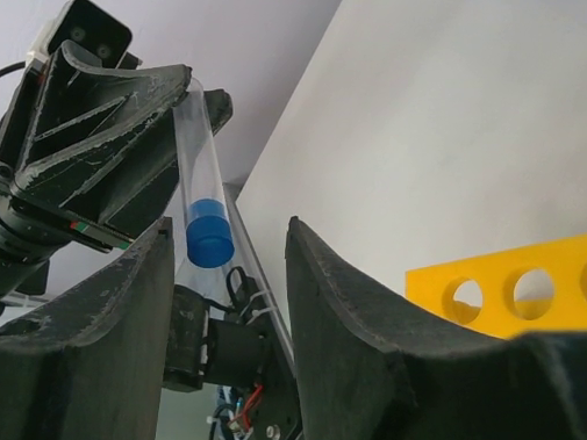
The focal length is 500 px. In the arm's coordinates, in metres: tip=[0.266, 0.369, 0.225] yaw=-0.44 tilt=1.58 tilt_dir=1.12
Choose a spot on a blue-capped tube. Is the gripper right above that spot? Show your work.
Blue-capped tube: at (205, 213)
Where the gripper would land: (230, 228)
Error right in the image ≈ 0.007 m (measured in the arm's xy plane; from this camera angle, the point appears left of the landing spot)
Error up in the image ≈ -0.002 m
Image right, in the arm's axes = (cos(yaw), sin(yaw)) = (cos(-0.44), sin(-0.44)) = (0.905, -0.426)
Image up, in the arm's axes = (-sin(yaw), cos(yaw)) = (0.426, 0.905)
Move = error right × image right + error up × image up = 0.007 × (0.905, -0.426) + (-0.002) × (0.426, 0.905) = (0.005, -0.005) m
Goal = tip + move = (0.266, 0.369) + (0.005, -0.005) = (0.271, 0.364) m
Distance to move = √(0.005² + (-0.005)²) = 0.007 m
Lined up (within 0.02 m)? 0.007 < 0.02, so yes
